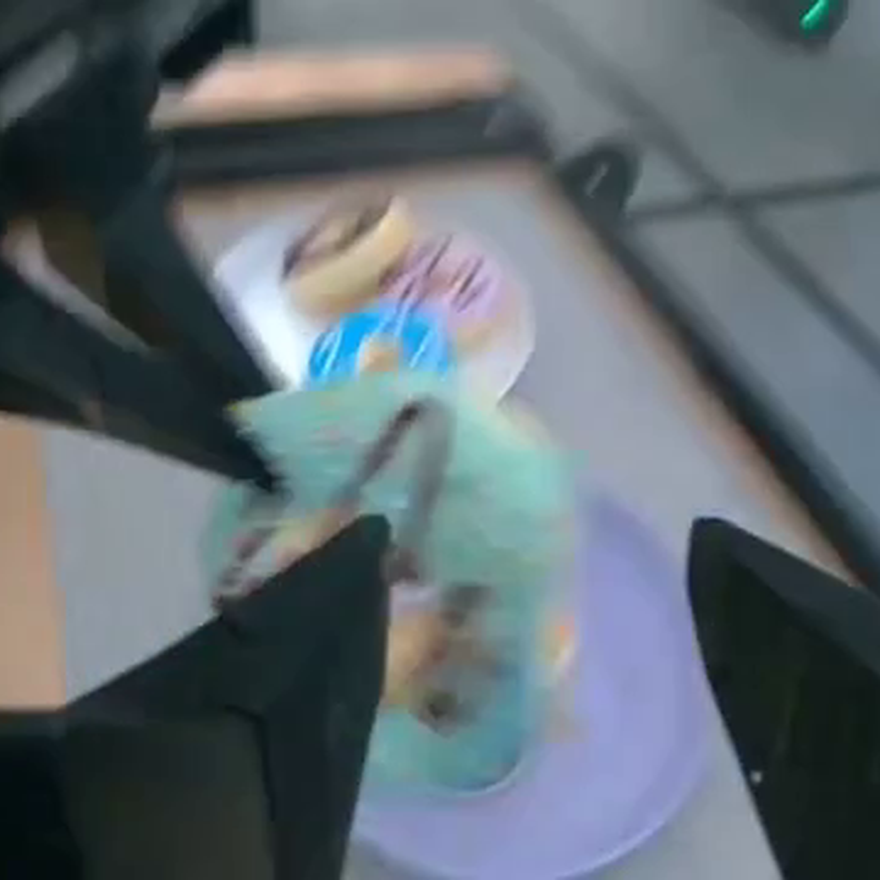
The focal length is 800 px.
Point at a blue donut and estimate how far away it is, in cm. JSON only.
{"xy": [404, 328], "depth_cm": 43.3}
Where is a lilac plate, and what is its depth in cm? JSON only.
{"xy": [600, 785], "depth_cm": 32.6}
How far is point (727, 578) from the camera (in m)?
0.092
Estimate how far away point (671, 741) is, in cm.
33.5
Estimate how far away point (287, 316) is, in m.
0.465
